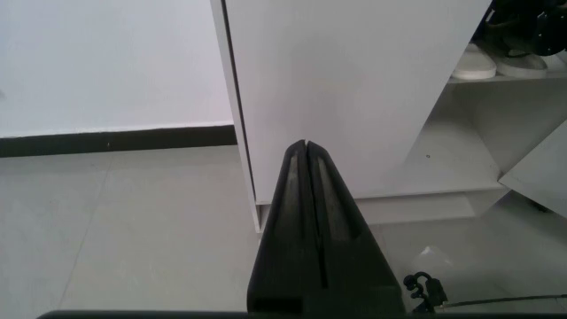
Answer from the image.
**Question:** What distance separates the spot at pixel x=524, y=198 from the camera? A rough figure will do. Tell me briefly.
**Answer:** The z-distance from the camera to the spot at pixel x=524, y=198 is 62 cm.

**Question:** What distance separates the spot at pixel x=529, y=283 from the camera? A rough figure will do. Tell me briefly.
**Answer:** The z-distance from the camera to the spot at pixel x=529, y=283 is 52 cm.

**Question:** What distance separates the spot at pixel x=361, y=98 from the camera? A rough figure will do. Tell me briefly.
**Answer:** The z-distance from the camera to the spot at pixel x=361, y=98 is 31 cm.

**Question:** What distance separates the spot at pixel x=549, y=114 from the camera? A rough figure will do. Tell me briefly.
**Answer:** The z-distance from the camera to the spot at pixel x=549, y=114 is 39 cm.

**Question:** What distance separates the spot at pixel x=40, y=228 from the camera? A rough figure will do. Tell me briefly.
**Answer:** The z-distance from the camera to the spot at pixel x=40, y=228 is 57 cm.

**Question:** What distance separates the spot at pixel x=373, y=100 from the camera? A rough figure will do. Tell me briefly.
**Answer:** The z-distance from the camera to the spot at pixel x=373, y=100 is 32 cm.

